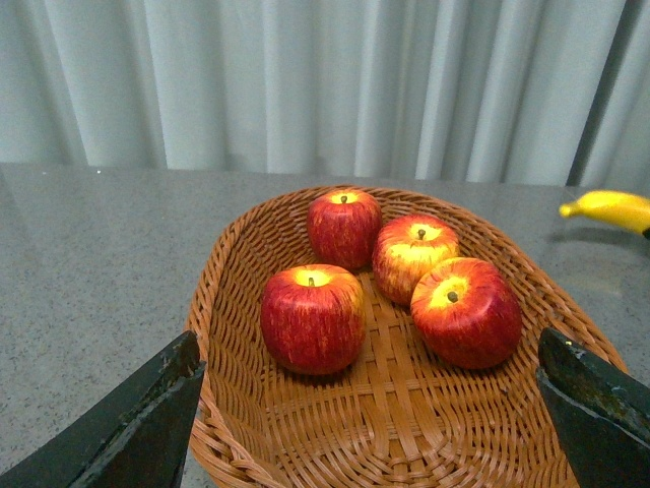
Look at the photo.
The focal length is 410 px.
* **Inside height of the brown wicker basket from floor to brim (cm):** 5.6 cm
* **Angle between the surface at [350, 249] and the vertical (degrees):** 3°
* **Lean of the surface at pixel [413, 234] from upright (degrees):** 78°
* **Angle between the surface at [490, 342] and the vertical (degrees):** 3°
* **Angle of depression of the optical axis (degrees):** 29°
